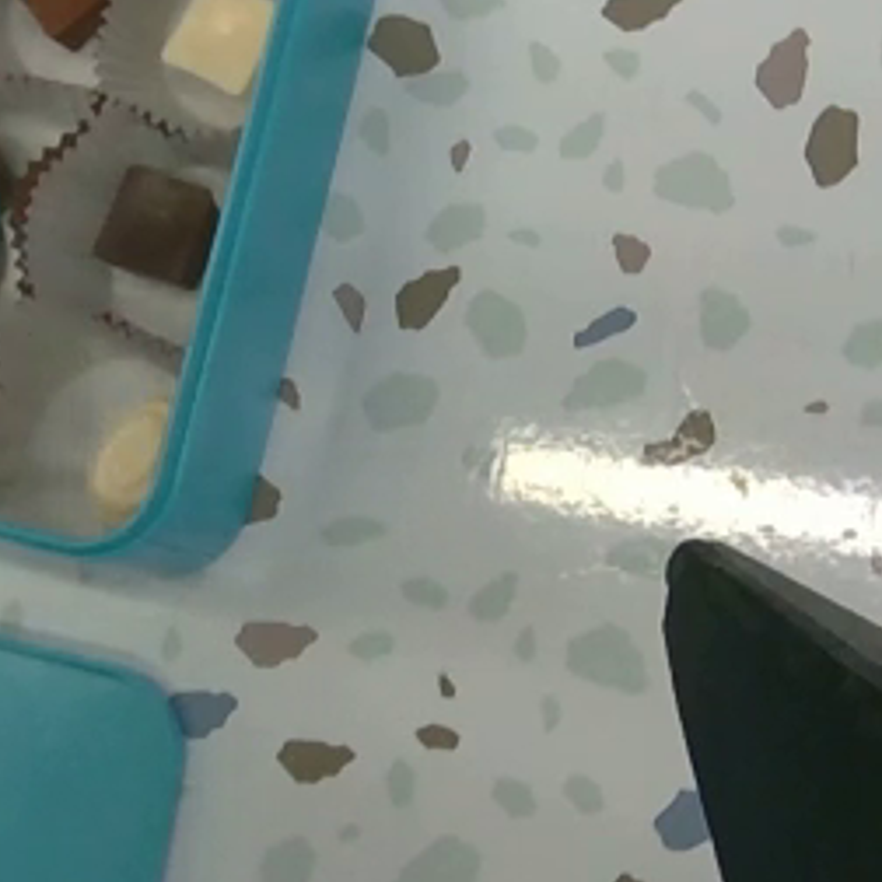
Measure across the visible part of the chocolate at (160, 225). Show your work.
Physical size ≈ 2.6 cm
Edges: (145, 273), (176, 180)
Apparent size = √((176 - 145)² + (273 - 180)²) = 98 px
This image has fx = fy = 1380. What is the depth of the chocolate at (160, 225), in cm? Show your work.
Distance = focal length × physical size / apparent size = 1380 × 2.6 / 98 = 36.6 cm
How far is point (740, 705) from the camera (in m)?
0.126
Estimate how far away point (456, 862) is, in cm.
32.7
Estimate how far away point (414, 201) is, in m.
0.361
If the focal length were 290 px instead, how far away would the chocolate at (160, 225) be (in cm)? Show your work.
Distance = focal length × physical size / apparent size = 290 × 2.6 / 98 = 7.7 cm
